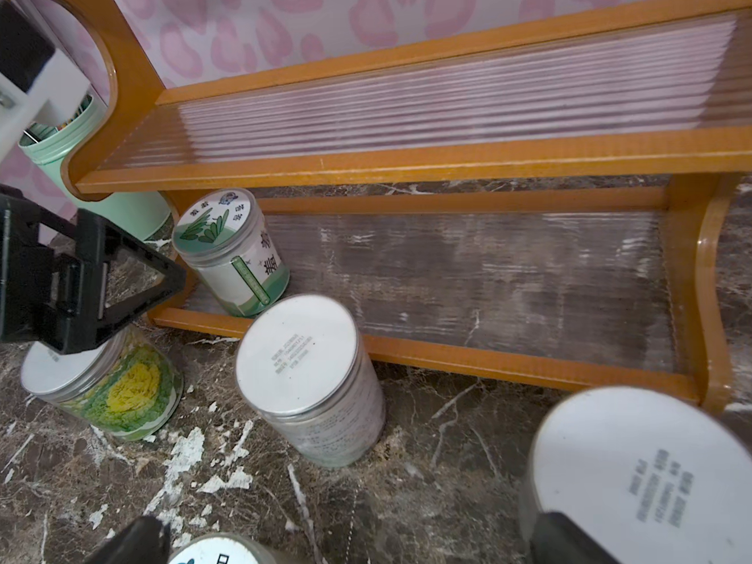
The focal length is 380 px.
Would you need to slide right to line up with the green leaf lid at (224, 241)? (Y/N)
N
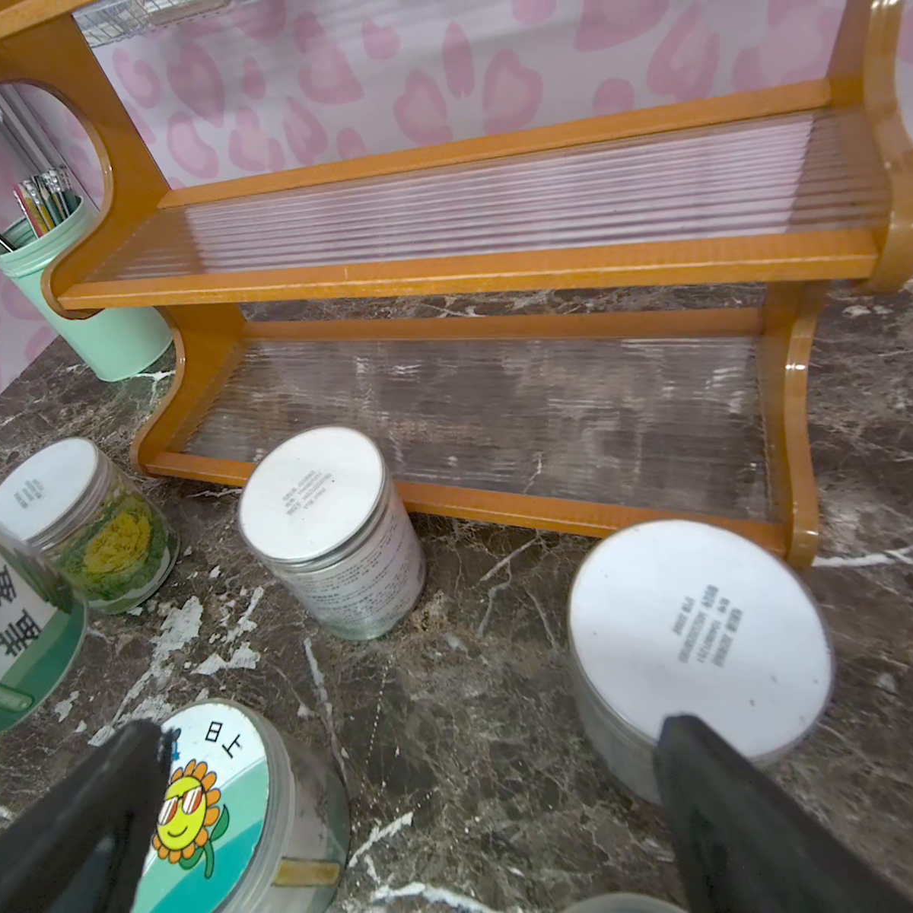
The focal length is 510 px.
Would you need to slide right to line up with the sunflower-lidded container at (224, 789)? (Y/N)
N
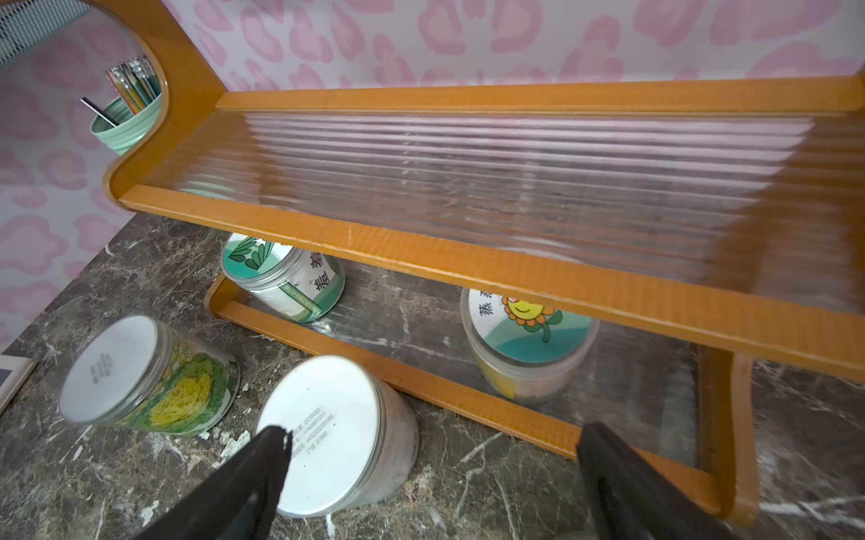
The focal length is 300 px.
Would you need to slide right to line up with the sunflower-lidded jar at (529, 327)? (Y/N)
Y
